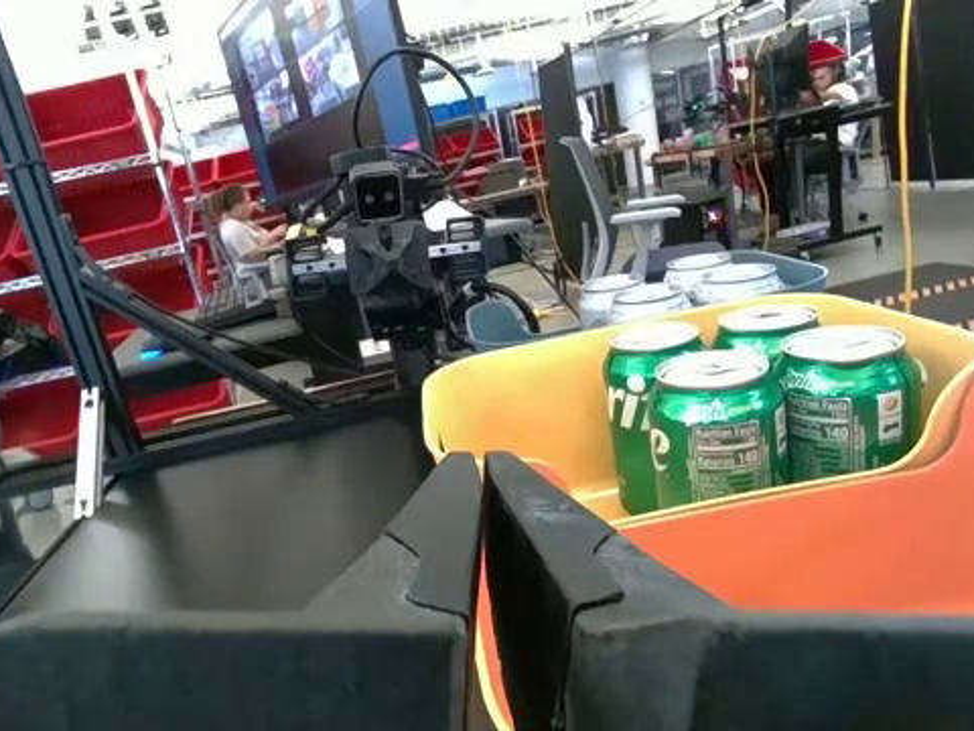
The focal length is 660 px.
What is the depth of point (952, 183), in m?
4.73
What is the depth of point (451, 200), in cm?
65.6
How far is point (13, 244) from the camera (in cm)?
220.1
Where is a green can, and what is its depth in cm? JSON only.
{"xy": [650, 344], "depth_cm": 39.5}
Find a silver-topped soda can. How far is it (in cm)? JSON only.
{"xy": [650, 301], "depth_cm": 49.8}
